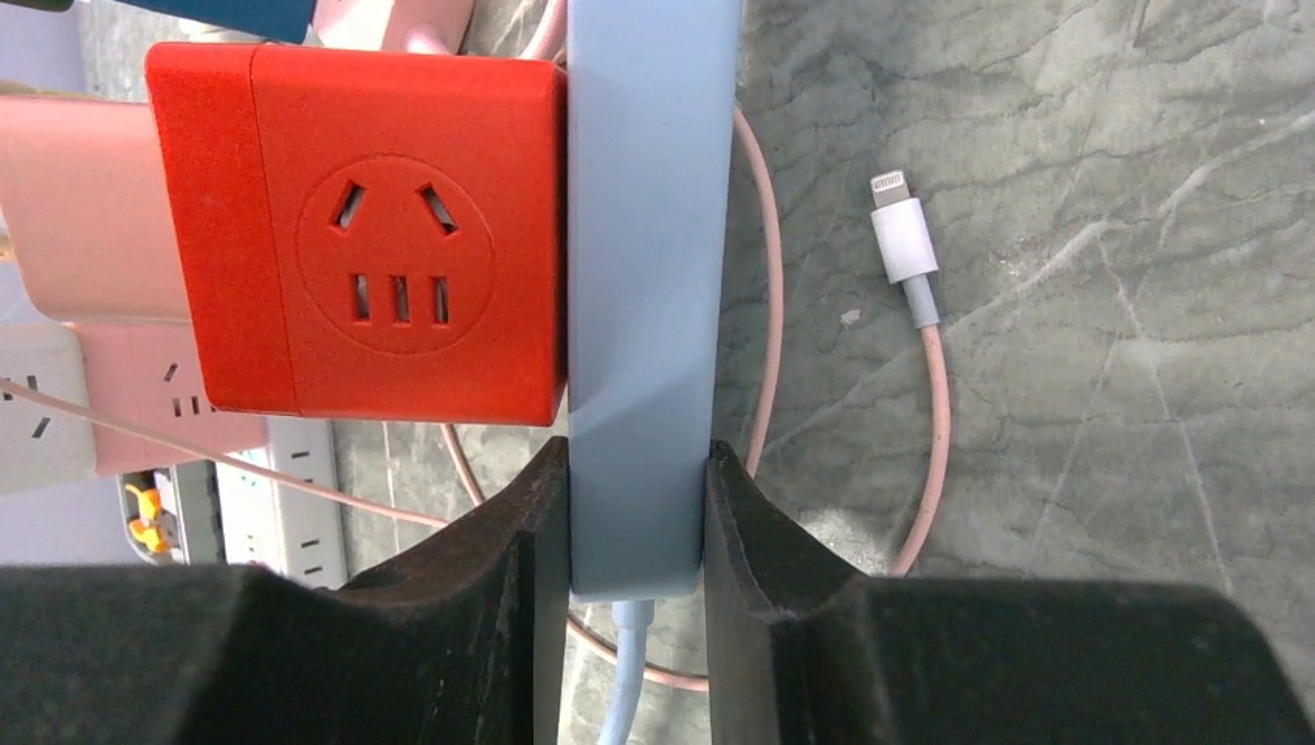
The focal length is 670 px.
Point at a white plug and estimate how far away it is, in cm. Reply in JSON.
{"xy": [47, 446], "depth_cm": 23.2}
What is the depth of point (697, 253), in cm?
11.5
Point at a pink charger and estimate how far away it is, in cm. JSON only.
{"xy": [84, 197], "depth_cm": 11.6}
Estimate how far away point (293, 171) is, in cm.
10.2
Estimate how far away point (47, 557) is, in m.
0.60
